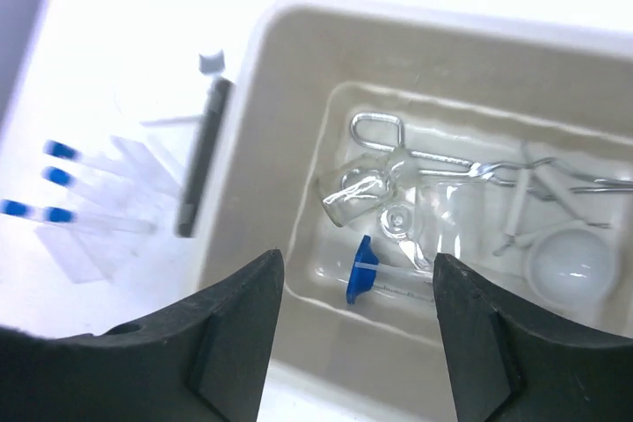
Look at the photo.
The round white dish at (571, 265) is on the left or the right of the end effector?
Answer: right
L/R offset to the blue-capped tube at (382, 280) from the tips? Report lengths in cm. Leave out the unit. Positive means right.
Answer: 1.9
What's the forward offset of the round white dish at (571, 265) from the fingertips along the tool axis? Report lengths in cm. Leave out the unit.
Answer: 8.1
So is the beige tub at (487, 79) left of the fingers, or right of them?
Answer: right
How far forward along the approach axis does the beige tub at (487, 79) sit relative to the gripper's fingertips? Report lengths in cm. Leave out the unit.
Answer: 13.2
The blue-capped tube at (382, 280): still ahead of the fingertips after they advance 4.7 cm in the direction they face?
Answer: yes
